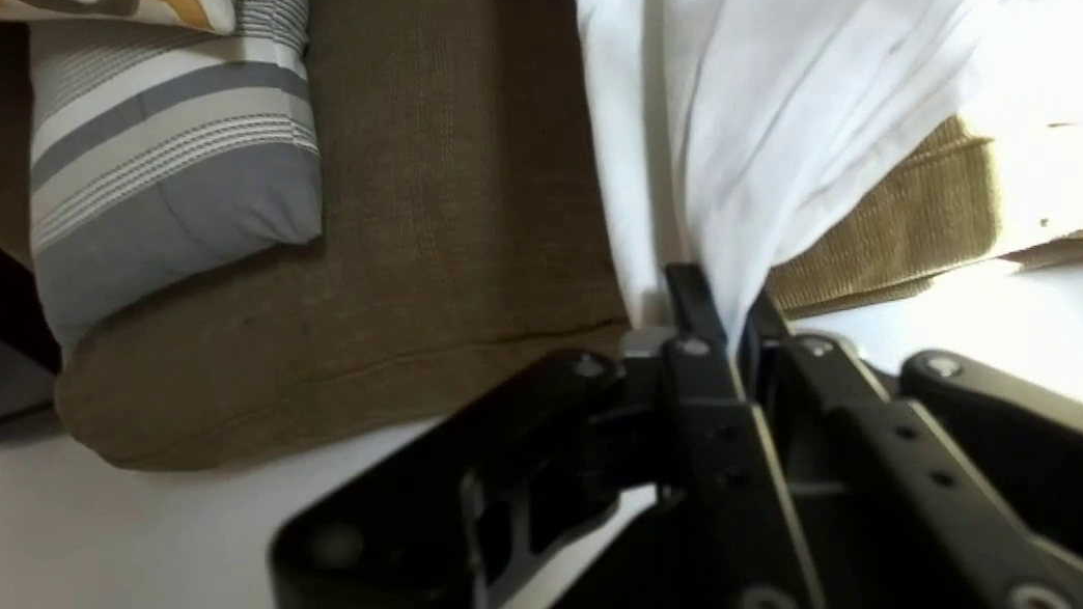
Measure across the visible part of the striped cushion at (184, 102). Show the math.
Physical span ≈ 23.8 cm
Edge pixels: (34, 110), (308, 97)
Span in pixels = √((308 - 34)² + (110 - 97)²) = 274 px
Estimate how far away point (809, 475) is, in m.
0.11
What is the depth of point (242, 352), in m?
0.65
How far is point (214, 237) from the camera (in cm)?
58.5
